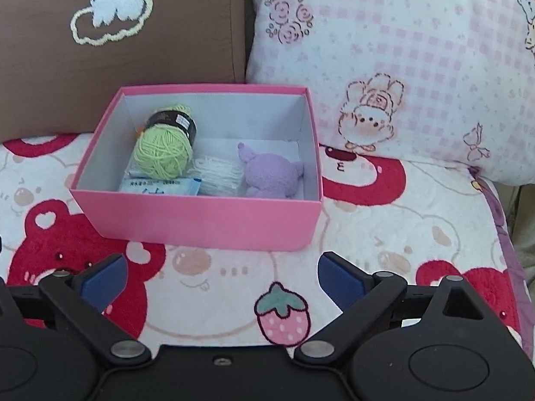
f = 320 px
Does a 0.04 m opening suffice to grasp the green yarn ball at pixel (163, 153) across its width? Reply YES or NO.
NO.

How far would I have to move to get from the pink checked pillow at pixel (397, 37) to the purple plush toy at pixel (272, 174) in a straight line? A rough figure will do. Reply in plain English.
I'd say 0.27 m.

Please compute the straight-line distance between the pink box at pixel (199, 220) and the brown pillow at pixel (105, 29). A rough figure will do. Reply in plain English.
Around 0.33 m.

